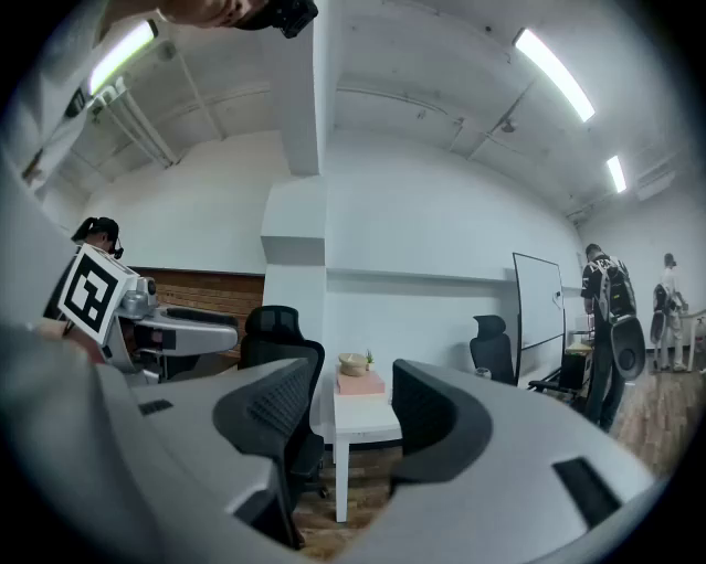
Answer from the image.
Operator: How much distance lies between the table at (362, 411) and pixel (435, 206), point to point?
Robot: ~1.55 m
Operator: Which is nearest the camera out of pixel (408, 193) and the table at (362, 411)?
Robot: the table at (362, 411)
Operator: What's the camera's distance to pixel (435, 206)?
Robot: ~1.31 m
Operator: Checking: how far is pixel (415, 177) from my camera right now?
Robot: ~1.35 m
